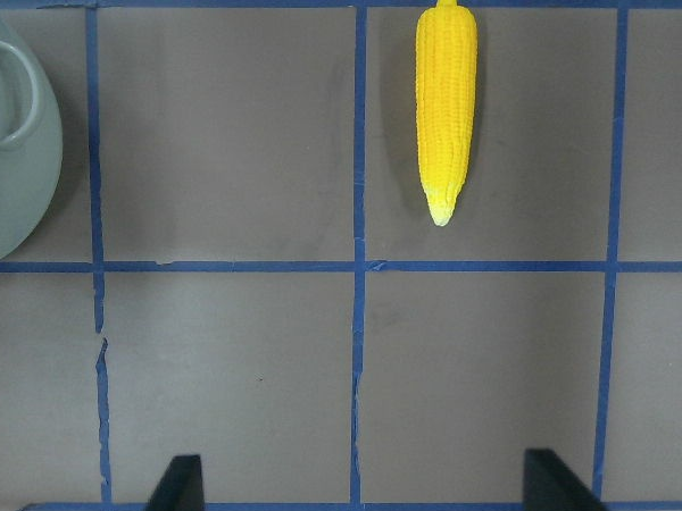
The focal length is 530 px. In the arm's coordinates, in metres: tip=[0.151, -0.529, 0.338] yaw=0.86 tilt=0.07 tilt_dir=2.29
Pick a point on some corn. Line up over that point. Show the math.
Corn: at (446, 27)
Where the gripper would land: (333, 322)
Error right in the picture: about 0.096 m
Error up in the picture: about 0.247 m
Picture right, in the arm's axes = (cos(yaw), sin(yaw)) = (cos(0.86), sin(0.86)) = (0.652, 0.758)
Picture up, in the arm's axes = (-sin(yaw), cos(yaw)) = (-0.758, 0.652)
Move = error right * picture right + error up * picture up = 0.096 * (0.652, 0.758) + 0.247 * (-0.758, 0.652) = (-0.125, 0.234) m
Goal = tip + move = (0.151, -0.529) + (-0.125, 0.234) = (0.026, -0.295) m
Length of the move = sqrt((-0.125)^2 + 0.234^2) = 0.265 m
Already lined up (within 0.02 m)? 0.265 >= 0.02, so no
